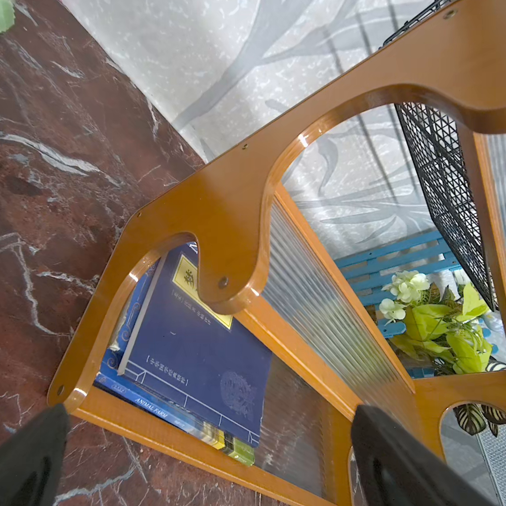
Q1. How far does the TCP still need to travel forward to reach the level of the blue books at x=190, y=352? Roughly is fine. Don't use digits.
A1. Six inches.

